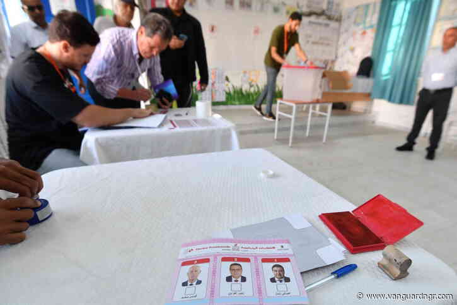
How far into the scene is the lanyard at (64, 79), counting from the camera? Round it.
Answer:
128 cm.
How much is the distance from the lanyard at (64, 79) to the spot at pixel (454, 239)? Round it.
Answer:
212 cm.
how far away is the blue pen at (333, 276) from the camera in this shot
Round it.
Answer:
52 cm.
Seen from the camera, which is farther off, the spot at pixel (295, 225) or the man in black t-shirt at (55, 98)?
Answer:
The man in black t-shirt at (55, 98).
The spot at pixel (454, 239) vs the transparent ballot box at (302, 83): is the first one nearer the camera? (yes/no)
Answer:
Yes.
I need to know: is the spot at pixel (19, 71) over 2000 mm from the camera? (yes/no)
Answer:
No.
